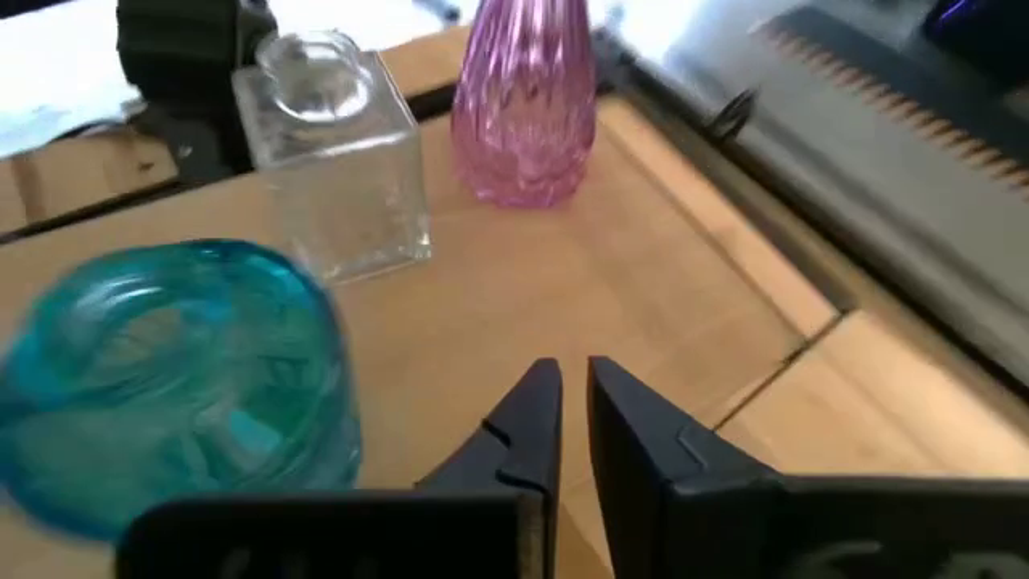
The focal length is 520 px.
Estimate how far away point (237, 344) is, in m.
0.116
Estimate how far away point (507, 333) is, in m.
0.209
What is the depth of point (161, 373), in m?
0.111
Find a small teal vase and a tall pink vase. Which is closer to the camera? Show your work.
Small teal vase: pixel (126, 356), depth ≈ 11.1 cm
Tall pink vase: pixel (523, 121), depth ≈ 20.6 cm
Compare the depths: 11.1 < 20.6
Answer: small teal vase
